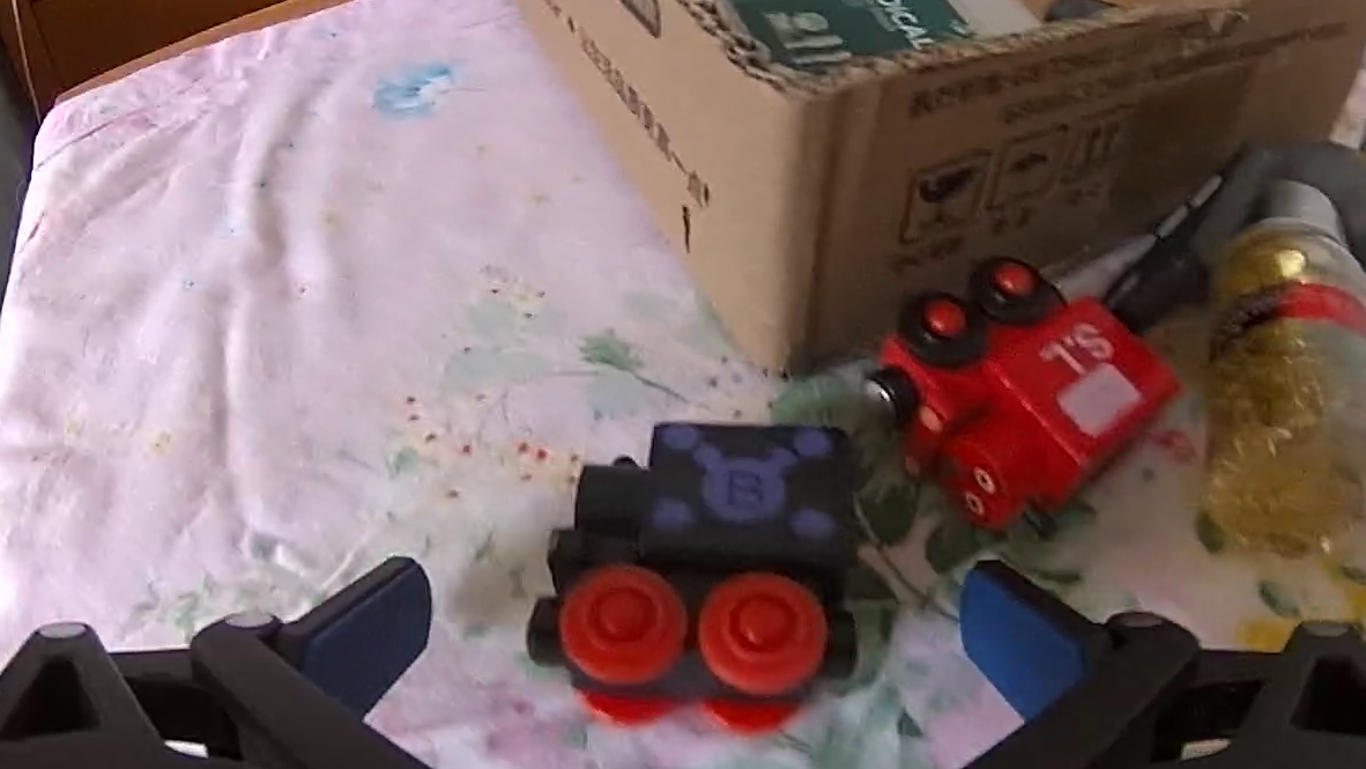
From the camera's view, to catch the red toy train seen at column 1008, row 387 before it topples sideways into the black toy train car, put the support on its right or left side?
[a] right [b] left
b
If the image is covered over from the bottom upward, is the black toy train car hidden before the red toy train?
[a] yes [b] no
a
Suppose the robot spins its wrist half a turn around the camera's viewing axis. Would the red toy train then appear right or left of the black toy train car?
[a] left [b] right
a
